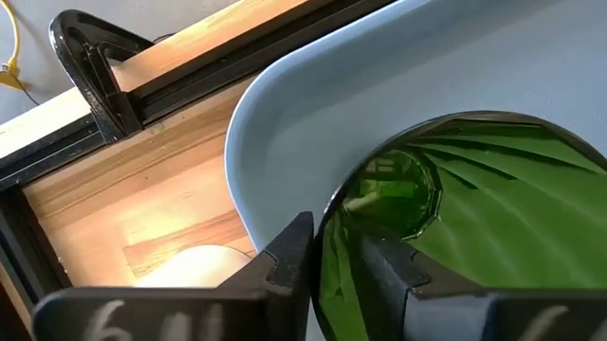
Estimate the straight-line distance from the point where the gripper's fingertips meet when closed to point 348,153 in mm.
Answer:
93

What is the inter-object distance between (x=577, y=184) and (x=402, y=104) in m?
0.105

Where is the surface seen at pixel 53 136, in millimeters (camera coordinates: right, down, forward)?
(-163, -24, 196)

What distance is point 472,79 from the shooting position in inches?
7.15

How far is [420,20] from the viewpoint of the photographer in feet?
0.546

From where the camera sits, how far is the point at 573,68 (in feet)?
0.578

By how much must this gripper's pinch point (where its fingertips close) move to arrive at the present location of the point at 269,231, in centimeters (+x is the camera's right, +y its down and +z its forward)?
(-3.2, 1.7, 8.0)

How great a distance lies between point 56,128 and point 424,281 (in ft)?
0.762

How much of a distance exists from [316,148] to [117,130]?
0.390 feet

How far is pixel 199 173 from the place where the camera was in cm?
20.7

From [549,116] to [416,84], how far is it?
0.266ft

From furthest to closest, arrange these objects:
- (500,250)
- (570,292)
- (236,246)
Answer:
(236,246), (500,250), (570,292)

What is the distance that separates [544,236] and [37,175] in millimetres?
291

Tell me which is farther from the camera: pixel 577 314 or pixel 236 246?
pixel 236 246

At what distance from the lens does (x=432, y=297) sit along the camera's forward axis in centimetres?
5.1

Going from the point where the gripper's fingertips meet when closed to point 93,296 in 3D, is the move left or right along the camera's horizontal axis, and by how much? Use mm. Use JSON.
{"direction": "left", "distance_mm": 34}

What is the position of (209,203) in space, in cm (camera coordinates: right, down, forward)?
(-6.6, 2.0, 20.9)

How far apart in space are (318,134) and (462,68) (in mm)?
94

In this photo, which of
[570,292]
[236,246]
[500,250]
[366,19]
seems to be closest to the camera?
[570,292]

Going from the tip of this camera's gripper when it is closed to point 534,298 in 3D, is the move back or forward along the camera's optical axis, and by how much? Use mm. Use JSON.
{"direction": "back", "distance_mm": 75}

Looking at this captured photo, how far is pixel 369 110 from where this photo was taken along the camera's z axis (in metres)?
0.190

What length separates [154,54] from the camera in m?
0.188

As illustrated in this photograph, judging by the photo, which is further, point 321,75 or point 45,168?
point 45,168

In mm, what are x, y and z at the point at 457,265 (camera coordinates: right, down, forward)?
(55, 33, 110)

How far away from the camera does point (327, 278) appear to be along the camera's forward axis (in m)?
0.096

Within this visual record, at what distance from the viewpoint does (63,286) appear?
0.725ft
